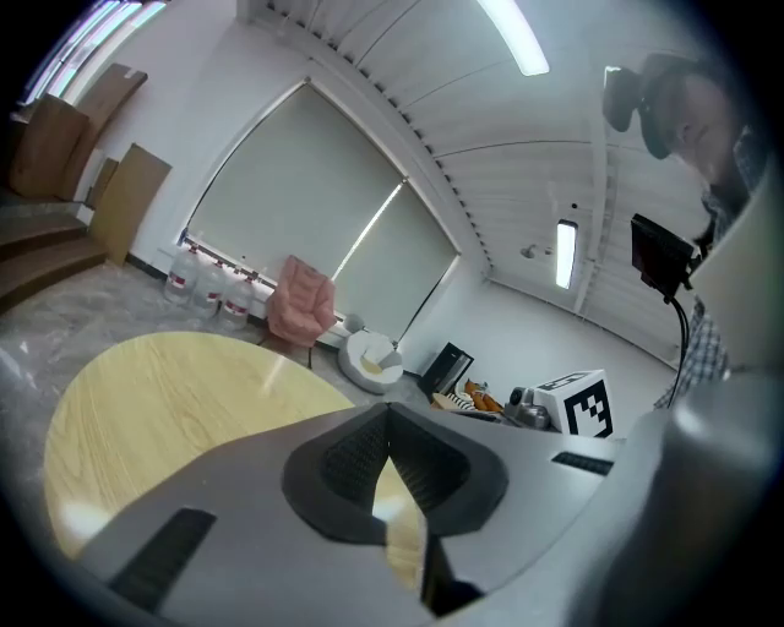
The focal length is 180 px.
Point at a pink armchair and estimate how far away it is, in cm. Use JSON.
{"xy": [300, 307], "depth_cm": 179.4}
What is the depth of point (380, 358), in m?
2.464
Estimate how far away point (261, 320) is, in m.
1.772
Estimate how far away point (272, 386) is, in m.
0.348
